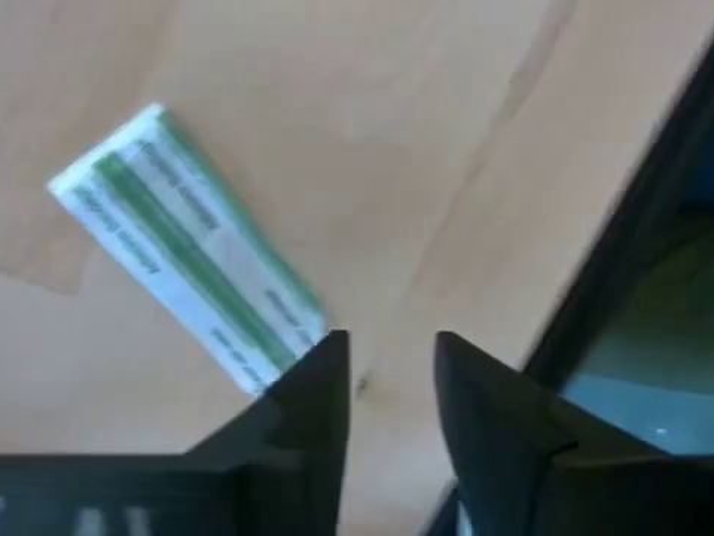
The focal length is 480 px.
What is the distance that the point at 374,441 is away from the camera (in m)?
0.172

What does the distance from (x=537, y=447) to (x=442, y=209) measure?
9.5cm

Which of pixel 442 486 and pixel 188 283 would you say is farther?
pixel 442 486

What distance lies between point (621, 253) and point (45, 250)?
0.177m

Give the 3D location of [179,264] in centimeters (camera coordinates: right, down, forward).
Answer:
(-5.1, -0.1, 13.7)

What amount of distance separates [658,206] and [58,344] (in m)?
0.193

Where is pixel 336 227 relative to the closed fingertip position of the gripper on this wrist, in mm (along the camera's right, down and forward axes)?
(-16, -32, 33)

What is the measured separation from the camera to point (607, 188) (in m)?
0.155

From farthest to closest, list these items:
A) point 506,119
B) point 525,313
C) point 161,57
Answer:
point 525,313
point 506,119
point 161,57

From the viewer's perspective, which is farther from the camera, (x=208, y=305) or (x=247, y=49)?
(x=208, y=305)

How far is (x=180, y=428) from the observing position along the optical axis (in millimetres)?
155

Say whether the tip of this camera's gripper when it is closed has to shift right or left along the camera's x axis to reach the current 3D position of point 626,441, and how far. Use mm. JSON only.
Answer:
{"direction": "right", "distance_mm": 25}

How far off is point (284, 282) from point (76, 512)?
0.111 meters

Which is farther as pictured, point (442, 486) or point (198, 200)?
point (442, 486)

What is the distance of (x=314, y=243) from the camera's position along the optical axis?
143 mm

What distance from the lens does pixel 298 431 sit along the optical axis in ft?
0.201

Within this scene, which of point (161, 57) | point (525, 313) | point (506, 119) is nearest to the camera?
point (161, 57)

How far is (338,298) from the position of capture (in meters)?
0.151

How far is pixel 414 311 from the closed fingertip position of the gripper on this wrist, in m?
0.049

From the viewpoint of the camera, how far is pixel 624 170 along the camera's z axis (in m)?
0.153

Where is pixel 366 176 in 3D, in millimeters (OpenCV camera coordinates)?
(3, -26, 139)

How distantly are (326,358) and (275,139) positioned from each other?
0.070 meters

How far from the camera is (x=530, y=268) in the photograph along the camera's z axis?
0.159m

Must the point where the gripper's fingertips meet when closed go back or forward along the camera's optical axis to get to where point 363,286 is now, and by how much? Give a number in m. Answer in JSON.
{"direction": "forward", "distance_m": 0.041}

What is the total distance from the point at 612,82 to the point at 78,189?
15.4 cm

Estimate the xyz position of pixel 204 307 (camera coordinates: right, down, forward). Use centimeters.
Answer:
(-4.5, 1.2, 14.3)

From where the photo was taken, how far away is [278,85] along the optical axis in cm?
12.7
